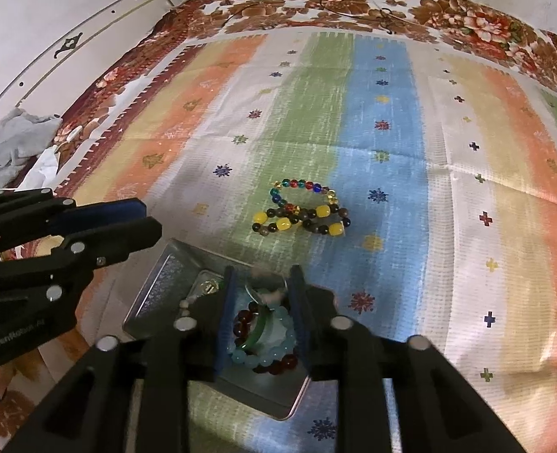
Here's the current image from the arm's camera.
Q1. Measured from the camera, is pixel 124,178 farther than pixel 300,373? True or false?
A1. true

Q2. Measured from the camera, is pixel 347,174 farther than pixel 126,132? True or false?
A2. false

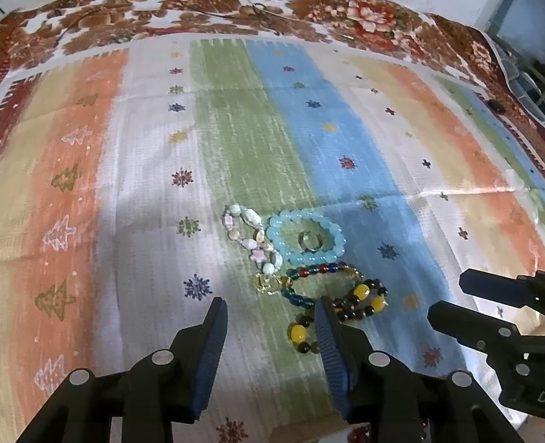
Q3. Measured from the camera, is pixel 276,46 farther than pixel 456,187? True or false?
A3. true

